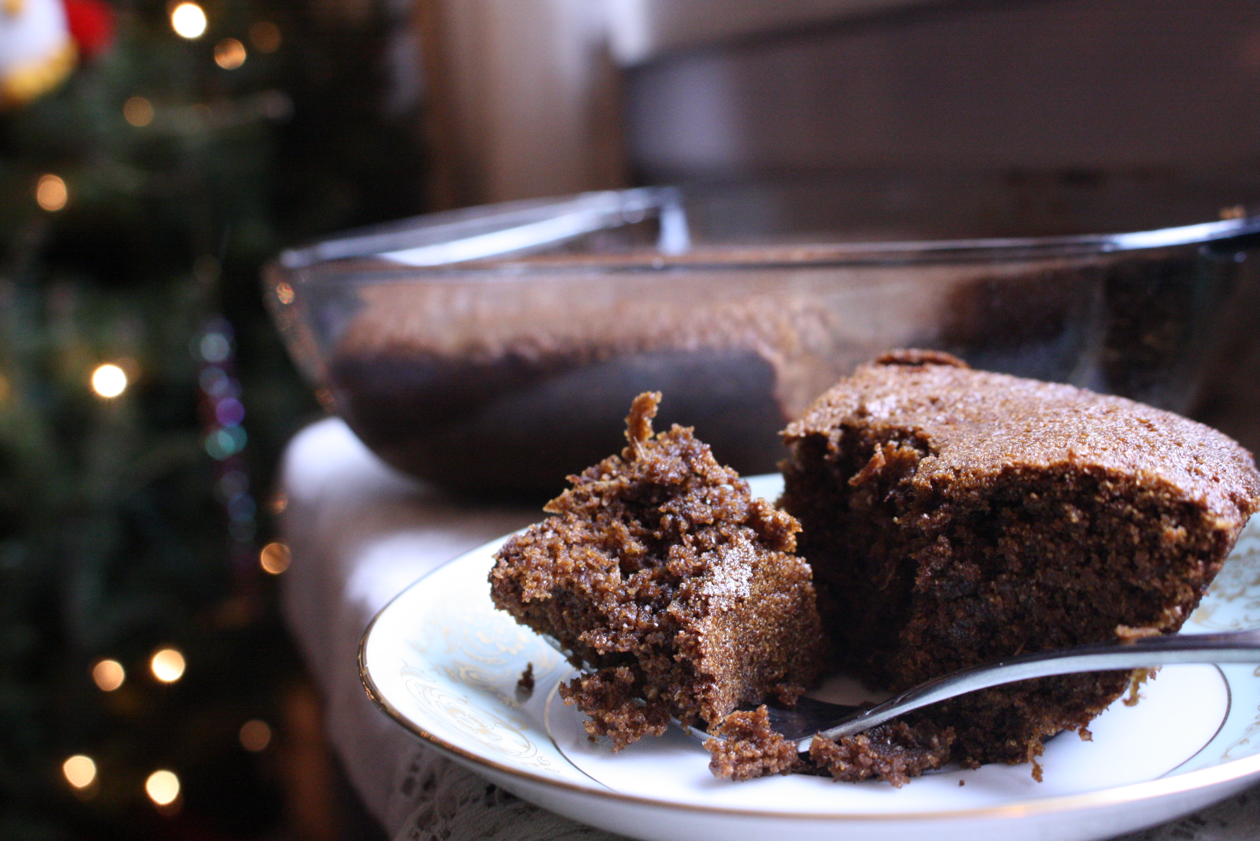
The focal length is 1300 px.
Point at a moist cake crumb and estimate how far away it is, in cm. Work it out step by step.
Position in the image: (664, 587)
Endpoints: (561, 496), (793, 700)
Size in the image = sqrt((793 - 561)^2 + (700 - 496)^2) = 309 px
True size ≈ 4.0 cm
Distance = focal length * true size / size in the image = 1300 * 4.0 / 309 = 16.8 cm
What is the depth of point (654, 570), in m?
0.168
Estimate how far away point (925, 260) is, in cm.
21.5
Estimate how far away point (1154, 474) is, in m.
0.153
